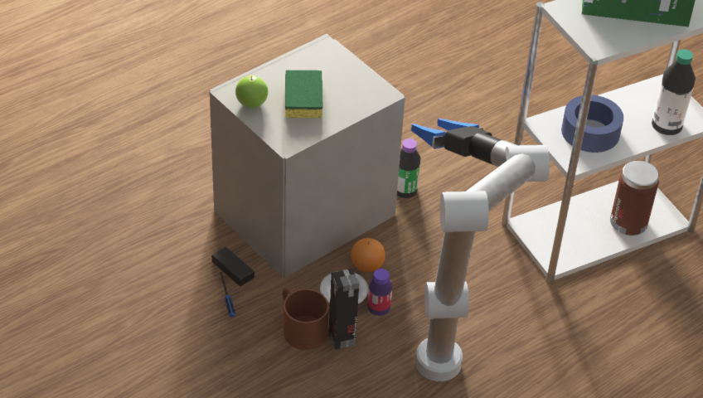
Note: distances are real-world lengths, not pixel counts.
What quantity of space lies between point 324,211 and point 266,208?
0.119 m

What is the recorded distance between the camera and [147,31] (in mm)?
3537

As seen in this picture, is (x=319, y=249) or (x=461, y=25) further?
(x=461, y=25)

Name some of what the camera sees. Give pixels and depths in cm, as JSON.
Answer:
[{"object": "jar", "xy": [634, 197], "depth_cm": 301.2}]

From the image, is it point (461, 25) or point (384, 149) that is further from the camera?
point (461, 25)

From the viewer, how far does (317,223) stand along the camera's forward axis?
9.692ft

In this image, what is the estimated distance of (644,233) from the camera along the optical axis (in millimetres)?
3102

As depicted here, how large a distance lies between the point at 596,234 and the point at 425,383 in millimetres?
542

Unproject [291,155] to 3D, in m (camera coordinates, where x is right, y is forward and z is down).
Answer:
(-0.113, 2.766, -0.082)

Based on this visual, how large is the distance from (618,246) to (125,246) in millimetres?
1022

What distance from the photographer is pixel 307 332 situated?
2.827m

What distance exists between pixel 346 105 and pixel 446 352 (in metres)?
0.516

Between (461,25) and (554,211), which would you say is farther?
(461,25)

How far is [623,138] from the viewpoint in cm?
288.7

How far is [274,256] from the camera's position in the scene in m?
2.979

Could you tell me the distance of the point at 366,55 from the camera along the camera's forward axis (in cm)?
350.4

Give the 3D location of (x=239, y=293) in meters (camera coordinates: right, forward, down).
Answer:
(-0.225, 2.960, 0.189)

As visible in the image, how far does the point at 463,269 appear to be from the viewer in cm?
259.6
